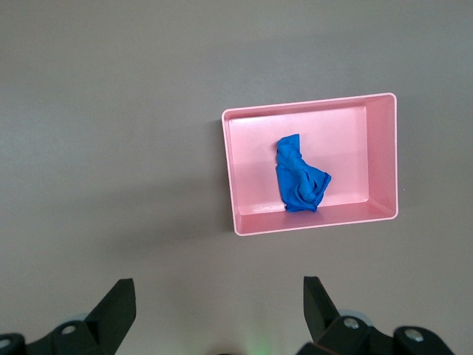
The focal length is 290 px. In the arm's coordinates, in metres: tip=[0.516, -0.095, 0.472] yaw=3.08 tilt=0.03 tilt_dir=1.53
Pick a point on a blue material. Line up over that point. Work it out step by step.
Blue material: at (303, 183)
Spot straight below the gripper: (230, 181)
Offset right in the picture ≈ 0.143 m
Offset up in the picture ≈ -0.010 m
Picture right, in the arm's axes = (cos(yaw), sin(yaw)) = (cos(3.08), sin(3.08)) = (-0.998, 0.062)
Picture up, in the arm's axes = (-sin(yaw), cos(yaw)) = (-0.062, -0.998)
Move = offset right · picture right + offset up · picture up = 0.143 · (-0.998, 0.062) + (-0.010) · (-0.062, -0.998) = (-0.142, 0.019) m
Goal = tip + move = (0.516, -0.095) + (-0.142, 0.019) = (0.374, -0.076) m
Length of the move = √((-0.142)² + 0.019²) = 0.143 m
Lined up already (within 0.02 m)? 0.143 ≥ 0.02, so no
